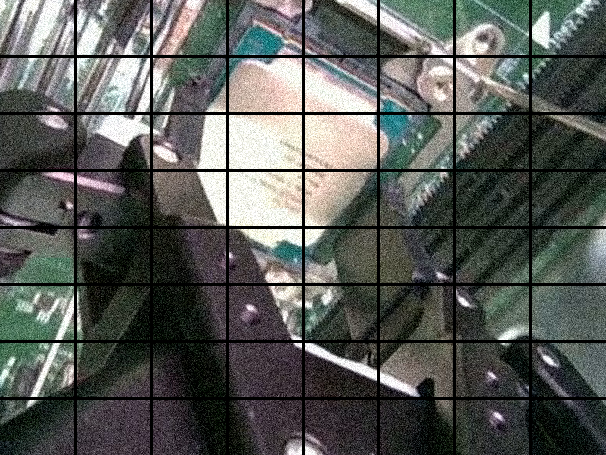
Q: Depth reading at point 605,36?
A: About 14.7 centimetres.
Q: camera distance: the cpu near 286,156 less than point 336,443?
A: No.
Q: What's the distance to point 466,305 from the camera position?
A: About 11.8 centimetres.
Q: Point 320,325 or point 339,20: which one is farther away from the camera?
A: Point 320,325.
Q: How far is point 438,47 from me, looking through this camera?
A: About 14.2 centimetres.
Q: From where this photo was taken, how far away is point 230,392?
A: About 6.6 centimetres.
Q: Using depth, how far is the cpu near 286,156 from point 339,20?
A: About 3.3 centimetres.
